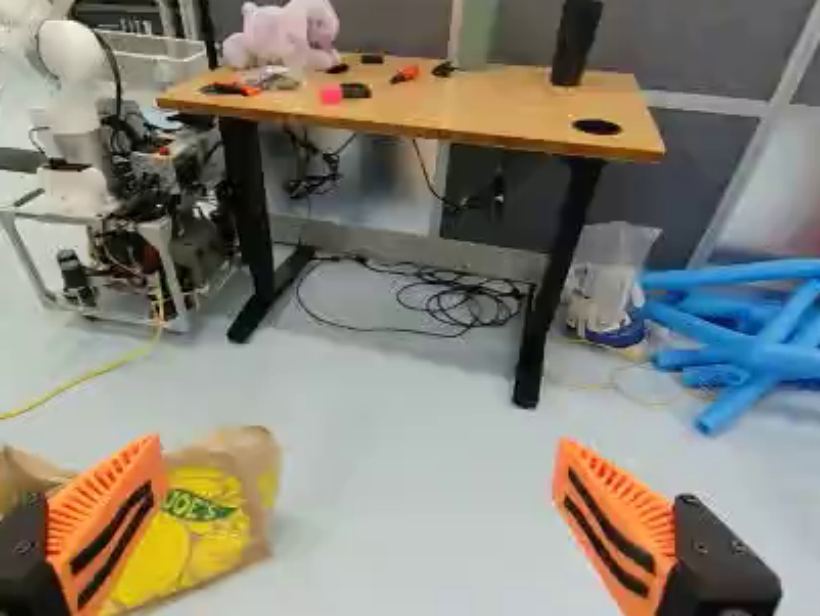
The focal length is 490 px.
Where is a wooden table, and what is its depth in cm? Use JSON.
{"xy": [504, 115], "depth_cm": 99.0}
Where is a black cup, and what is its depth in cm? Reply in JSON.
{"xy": [577, 41], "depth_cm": 109.7}
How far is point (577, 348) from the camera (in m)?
1.473
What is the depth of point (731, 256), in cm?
143.6
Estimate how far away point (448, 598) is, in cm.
94.6
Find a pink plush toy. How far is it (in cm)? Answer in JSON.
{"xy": [281, 33], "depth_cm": 116.6}
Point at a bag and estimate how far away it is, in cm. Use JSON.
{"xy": [207, 520], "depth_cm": 89.5}
